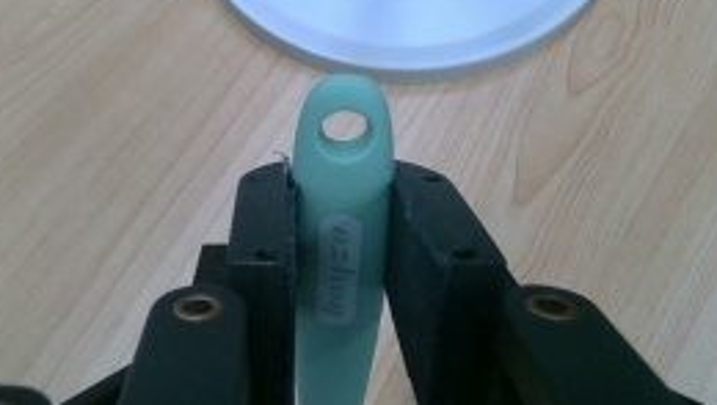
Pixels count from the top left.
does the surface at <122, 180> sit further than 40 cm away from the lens Nope
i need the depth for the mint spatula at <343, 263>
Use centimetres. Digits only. 10.6
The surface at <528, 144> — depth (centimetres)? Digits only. 26.1
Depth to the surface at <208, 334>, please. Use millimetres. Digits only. 66
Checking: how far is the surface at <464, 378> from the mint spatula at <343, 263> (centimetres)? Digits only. 3.1
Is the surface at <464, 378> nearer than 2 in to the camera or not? Nope
